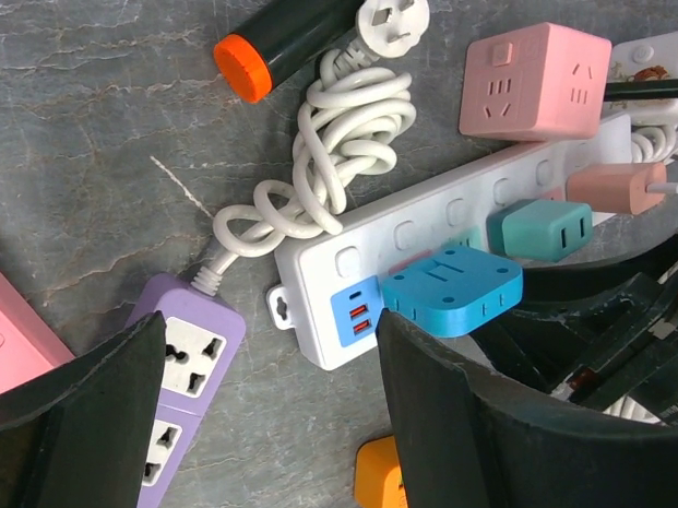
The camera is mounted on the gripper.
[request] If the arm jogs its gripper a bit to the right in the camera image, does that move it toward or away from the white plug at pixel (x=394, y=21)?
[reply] toward
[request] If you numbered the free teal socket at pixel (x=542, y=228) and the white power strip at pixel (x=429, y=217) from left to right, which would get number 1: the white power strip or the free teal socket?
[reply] the white power strip
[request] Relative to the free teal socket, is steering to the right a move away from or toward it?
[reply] toward
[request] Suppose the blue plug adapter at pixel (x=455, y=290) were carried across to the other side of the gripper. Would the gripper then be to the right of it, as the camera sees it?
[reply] yes
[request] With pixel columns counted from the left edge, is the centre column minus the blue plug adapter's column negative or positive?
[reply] negative
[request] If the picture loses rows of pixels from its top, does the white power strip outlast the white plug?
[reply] yes
